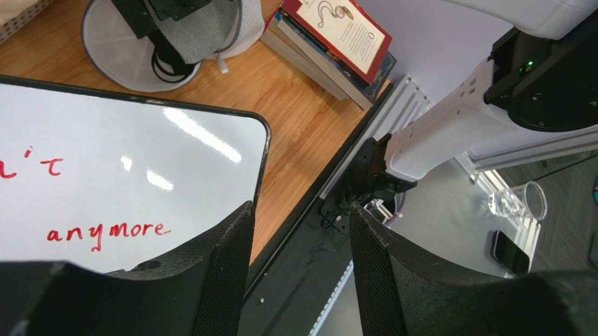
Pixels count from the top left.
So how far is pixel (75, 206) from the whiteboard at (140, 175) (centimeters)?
Roughly 5.9 cm

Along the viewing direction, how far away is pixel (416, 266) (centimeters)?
Roughly 7.5 cm

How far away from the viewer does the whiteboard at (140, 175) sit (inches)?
Roughly 10.8 in

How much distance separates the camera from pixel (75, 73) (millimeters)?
Roughly 402 mm

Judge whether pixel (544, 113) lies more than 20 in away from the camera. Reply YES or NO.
NO

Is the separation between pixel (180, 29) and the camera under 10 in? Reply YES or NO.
NO

